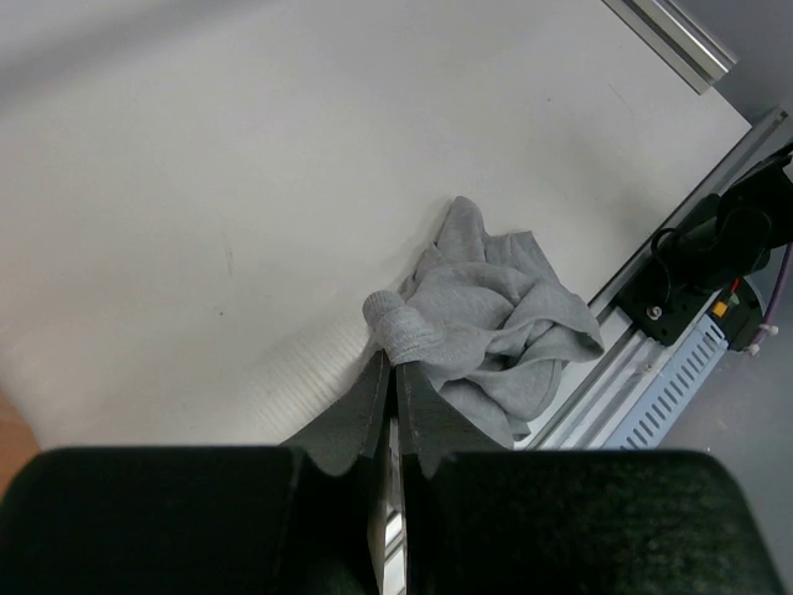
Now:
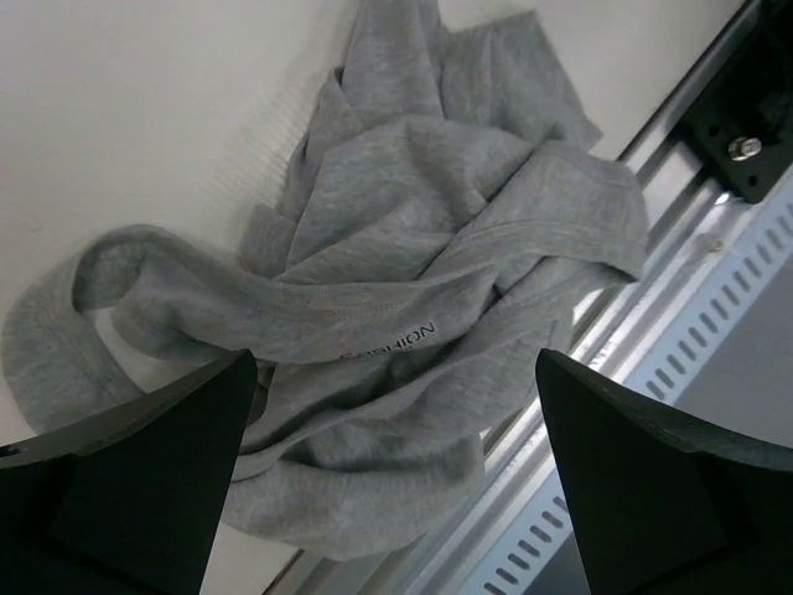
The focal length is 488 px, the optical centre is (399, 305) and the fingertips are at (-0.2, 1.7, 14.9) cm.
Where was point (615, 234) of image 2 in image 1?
[585, 321]
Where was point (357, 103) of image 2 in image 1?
[445, 254]
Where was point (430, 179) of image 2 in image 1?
[486, 286]
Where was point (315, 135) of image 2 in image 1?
[421, 267]
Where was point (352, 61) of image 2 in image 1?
[443, 237]
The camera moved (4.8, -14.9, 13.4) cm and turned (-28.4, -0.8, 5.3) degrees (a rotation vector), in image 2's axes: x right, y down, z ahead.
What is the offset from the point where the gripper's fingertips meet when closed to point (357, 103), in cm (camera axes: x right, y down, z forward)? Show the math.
In image 1: (445, 254)
Lens distortion: small
Corrected for the turn = (445, 254) rotated by (28.4, 0.8, -5.3) degrees = (443, -34)
Disparity in y = -34 - 103 = -137 px
Pixels from centre = -34 - 305 = -339 px
Depth = (focal length * move down - pixels from centre * move ahead) / disparity = (488 * (-14.9) - (-339) * 13.4) / (-137) = (-7271.2 - (-4542.6)) / (-137) = -2728.6 / (-137) = 19.9 cm
Right of the camera = (x - centre x) * depth / focal length = (357 - 399) * 19.9 / 488 = -1.7 cm
Down from the camera = (y - centre y) * depth / focal length = (103 - 305) * 19.9 / 488 = -8.2 cm
From the fingertips = (right, down, depth) - fingertips = (-1.7, -8.2, 19.9) - (-0.2, 1.7, 14.9) = (-1.5, -9.9, 5.0) cm
Between the fingers? no
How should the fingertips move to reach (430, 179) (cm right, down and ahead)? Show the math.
In image 1: (486, 286)
Lens distortion: small
Corrected for the turn = (486, 286) rotated by (28.4, 0.8, -5.3) degrees = (493, 5)
Disparity in y = 5 - 179 = -174 px
Pixels from centre = 5 - 305 = -300 px
Depth = (focal length * move down - pixels from centre * move ahead) / disparity = (488 * (-14.9) - (-300) * 13.4) / (-174) = (-7271.2 - (-4020)) / (-174) = -3251.2 / (-174) = 18.7 cm
Right of the camera = (x - centre x) * depth / focal length = (430 - 399) * 18.7 / 488 = 1.2 cm
Down from the camera = (y - centre y) * depth / focal length = (179 - 305) * 18.7 / 488 = -4.8 cm
From the fingertips = (right, down, depth) - fingertips = (1.2, -4.8, 18.7) - (-0.2, 1.7, 14.9) = (1.4, -6.5, 3.8) cm
Between the fingers? no
